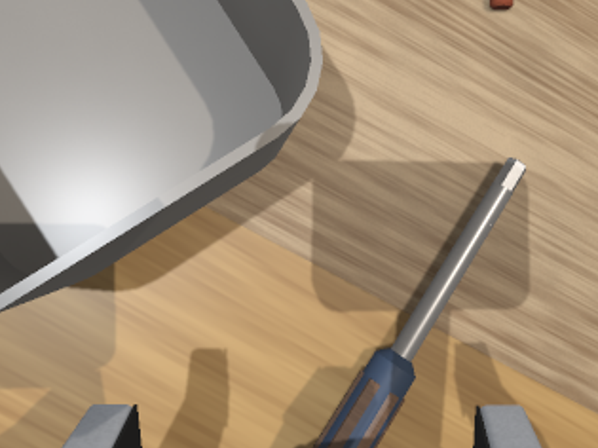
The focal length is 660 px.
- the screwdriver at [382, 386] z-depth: 195 millimeters.
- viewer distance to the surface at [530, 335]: 214 millimeters.
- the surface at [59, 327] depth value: 202 millimeters.
